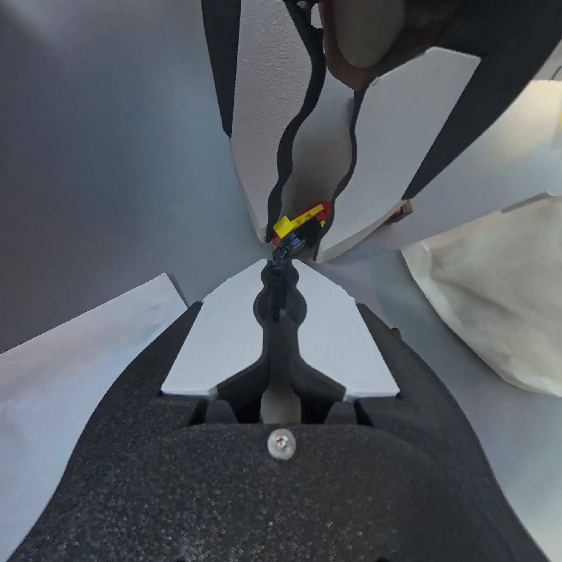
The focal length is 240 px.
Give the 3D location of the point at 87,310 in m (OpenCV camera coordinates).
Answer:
(-0.112, 0.017, 0.137)

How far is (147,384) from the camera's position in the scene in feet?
0.21

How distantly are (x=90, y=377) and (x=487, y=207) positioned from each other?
0.27m

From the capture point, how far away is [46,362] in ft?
0.41

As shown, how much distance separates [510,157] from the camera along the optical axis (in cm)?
17.4

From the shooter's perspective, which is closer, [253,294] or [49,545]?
[49,545]

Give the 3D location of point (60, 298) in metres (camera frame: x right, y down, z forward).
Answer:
(-0.127, 0.010, 0.136)

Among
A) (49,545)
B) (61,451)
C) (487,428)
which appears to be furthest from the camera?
(487,428)

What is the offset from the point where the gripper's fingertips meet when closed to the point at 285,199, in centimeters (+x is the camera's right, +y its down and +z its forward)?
(0.3, -4.4, 1.2)

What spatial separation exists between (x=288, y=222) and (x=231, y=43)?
0.07m

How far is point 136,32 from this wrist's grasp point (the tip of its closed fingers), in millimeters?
189

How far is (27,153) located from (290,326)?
0.637ft

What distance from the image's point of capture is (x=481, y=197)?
168mm

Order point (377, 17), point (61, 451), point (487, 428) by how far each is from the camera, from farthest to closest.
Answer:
point (487, 428)
point (61, 451)
point (377, 17)

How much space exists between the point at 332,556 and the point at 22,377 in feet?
0.55

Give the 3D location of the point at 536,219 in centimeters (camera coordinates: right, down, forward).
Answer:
(9.4, -2.3, 8.7)

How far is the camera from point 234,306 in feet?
0.30

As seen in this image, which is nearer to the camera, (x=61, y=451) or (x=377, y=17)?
(x=377, y=17)

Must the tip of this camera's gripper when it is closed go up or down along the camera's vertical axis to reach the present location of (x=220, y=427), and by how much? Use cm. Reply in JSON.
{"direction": "down", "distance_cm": 4.2}

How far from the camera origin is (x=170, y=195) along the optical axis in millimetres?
150

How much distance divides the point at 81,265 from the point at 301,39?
15.5cm

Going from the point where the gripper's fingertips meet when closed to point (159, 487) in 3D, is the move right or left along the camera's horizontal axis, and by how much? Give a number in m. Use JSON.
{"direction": "left", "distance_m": 0.022}

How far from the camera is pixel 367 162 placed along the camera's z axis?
86mm

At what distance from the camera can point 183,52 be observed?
163mm

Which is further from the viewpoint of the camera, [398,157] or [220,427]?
[398,157]

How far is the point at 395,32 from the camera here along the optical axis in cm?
7.9

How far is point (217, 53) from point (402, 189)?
0.262ft
